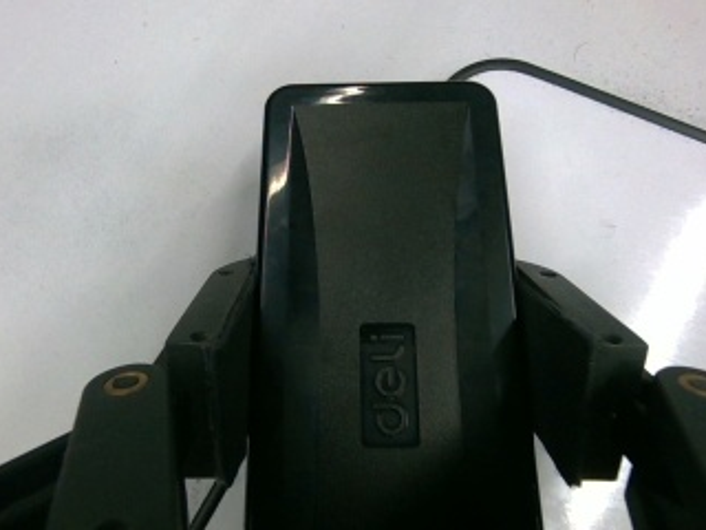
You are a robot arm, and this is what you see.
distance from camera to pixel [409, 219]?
The image puts pixel [409, 219] at a depth of 8.6 cm.
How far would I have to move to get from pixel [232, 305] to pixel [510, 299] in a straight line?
The segment joining pixel [232, 305] and pixel [510, 299] has a length of 4.6 cm.
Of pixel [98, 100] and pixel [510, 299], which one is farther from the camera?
As for pixel [510, 299] and pixel [98, 100], the farther away is pixel [98, 100].
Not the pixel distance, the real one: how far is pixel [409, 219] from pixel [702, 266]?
As the crow flies, pixel [409, 219] to pixel [702, 266] is 8.5 cm.
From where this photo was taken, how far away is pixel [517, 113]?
Along the camera's viewing axis, pixel [517, 113] is 13.6 cm out.
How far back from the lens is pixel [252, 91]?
From the look of it, pixel [252, 91] is 14.9 cm from the camera.
